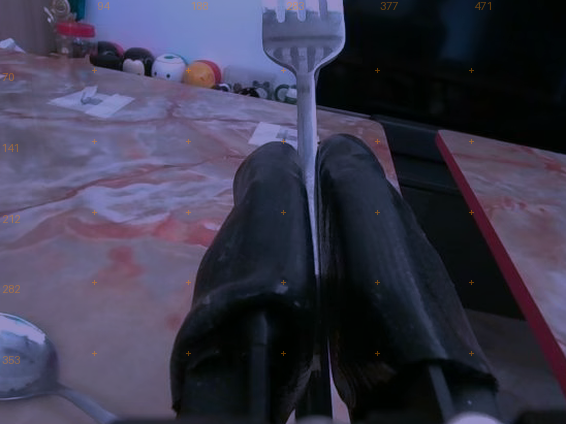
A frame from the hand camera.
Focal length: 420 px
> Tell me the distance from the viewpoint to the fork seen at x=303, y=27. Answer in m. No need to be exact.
0.12 meters
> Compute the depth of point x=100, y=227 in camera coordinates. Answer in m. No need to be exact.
0.35 meters
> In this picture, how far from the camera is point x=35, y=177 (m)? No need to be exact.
0.41 meters
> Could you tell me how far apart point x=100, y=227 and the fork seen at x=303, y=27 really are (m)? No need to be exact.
0.29 meters
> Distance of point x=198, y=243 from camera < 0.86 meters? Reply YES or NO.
YES
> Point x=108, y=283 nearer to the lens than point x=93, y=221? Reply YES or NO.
YES
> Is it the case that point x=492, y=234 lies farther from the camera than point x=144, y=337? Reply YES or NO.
YES
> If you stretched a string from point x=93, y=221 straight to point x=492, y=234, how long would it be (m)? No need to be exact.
0.41 meters
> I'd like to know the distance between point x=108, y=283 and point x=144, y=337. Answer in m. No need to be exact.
0.06 meters
